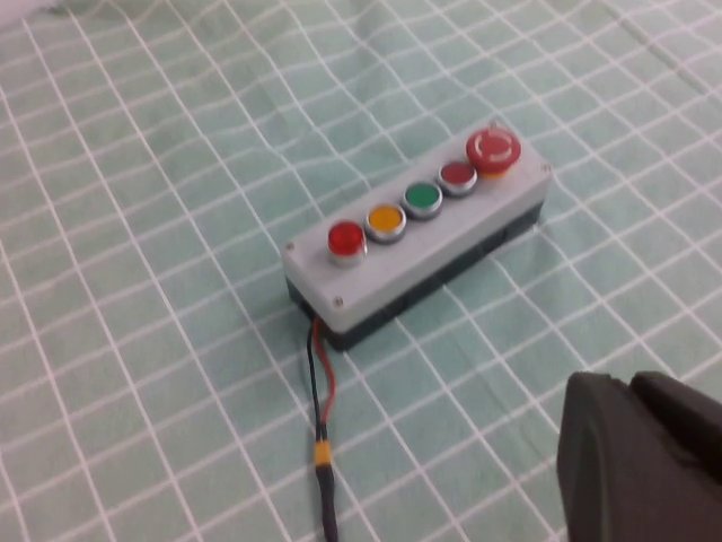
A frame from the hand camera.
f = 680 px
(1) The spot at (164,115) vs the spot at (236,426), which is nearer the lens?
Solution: spot at (236,426)
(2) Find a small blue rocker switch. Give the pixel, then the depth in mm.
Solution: not in the image
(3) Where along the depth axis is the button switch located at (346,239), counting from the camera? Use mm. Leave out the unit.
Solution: 453
